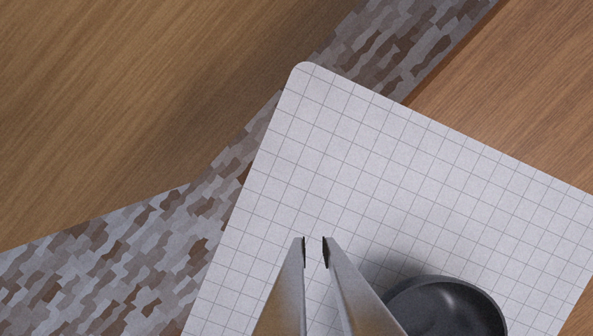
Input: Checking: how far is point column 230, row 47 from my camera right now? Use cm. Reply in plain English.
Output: It's about 42.3 centimeters away.
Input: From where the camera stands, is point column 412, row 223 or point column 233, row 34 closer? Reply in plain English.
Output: Point column 412, row 223, it seems.
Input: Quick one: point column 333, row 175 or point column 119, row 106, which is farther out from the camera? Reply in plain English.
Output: Point column 119, row 106 is further away.
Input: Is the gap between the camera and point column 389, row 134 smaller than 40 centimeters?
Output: yes
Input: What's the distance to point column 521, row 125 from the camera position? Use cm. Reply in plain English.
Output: It's about 23.1 centimeters away.
